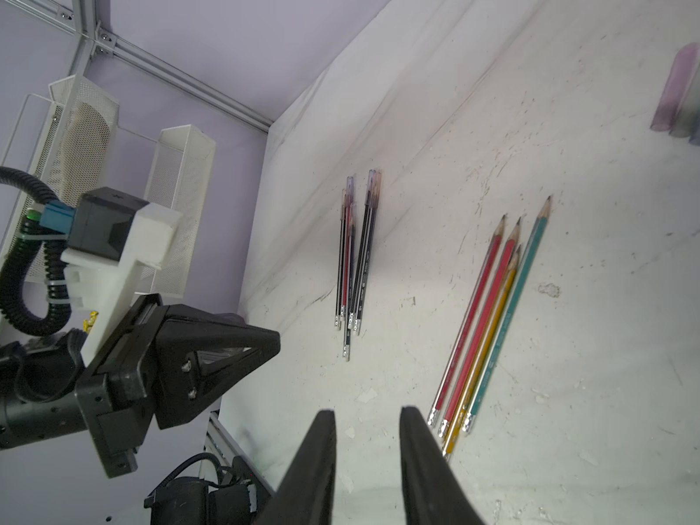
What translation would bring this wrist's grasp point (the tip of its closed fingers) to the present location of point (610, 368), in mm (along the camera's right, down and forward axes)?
(155, 12, 78)

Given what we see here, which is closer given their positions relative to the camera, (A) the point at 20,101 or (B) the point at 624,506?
(B) the point at 624,506

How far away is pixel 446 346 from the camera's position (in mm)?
266

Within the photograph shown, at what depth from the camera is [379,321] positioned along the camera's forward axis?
0.341 metres

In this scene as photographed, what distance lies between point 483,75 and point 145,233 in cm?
32.2

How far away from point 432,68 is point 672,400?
1.181ft

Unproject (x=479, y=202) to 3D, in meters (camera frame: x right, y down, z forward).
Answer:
(0.121, -0.052, 0.266)

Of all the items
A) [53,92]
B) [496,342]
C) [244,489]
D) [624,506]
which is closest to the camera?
[624,506]

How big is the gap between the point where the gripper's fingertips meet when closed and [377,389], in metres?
0.242

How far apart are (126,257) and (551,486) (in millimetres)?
298

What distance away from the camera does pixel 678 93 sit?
0.549 feet

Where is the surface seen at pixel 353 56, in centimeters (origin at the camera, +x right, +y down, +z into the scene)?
(0.8, -34.3, 51.8)

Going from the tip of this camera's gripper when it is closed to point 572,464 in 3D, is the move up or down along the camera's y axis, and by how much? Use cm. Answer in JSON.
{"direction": "down", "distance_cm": 7.0}

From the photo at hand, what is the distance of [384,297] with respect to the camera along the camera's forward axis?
0.342 meters

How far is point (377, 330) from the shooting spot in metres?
0.340

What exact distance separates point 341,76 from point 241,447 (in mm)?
674

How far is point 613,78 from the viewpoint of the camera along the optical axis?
0.199 m

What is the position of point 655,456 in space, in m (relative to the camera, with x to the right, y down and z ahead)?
(0.167, 0.099, 0.154)

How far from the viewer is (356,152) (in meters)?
0.448

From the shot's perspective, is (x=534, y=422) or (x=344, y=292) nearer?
(x=534, y=422)

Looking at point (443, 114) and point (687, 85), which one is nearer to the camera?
point (687, 85)

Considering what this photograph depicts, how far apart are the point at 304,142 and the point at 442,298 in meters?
0.469

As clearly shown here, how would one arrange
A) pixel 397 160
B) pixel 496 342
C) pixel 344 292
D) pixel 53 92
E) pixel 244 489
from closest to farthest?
1. pixel 496 342
2. pixel 397 160
3. pixel 344 292
4. pixel 244 489
5. pixel 53 92

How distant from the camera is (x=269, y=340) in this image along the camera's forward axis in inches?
9.47

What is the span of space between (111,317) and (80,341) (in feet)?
0.125

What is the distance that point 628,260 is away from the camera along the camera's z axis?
17.6 cm

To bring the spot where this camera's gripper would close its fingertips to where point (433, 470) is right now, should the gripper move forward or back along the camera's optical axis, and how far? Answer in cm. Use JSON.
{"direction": "back", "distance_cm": 2.9}
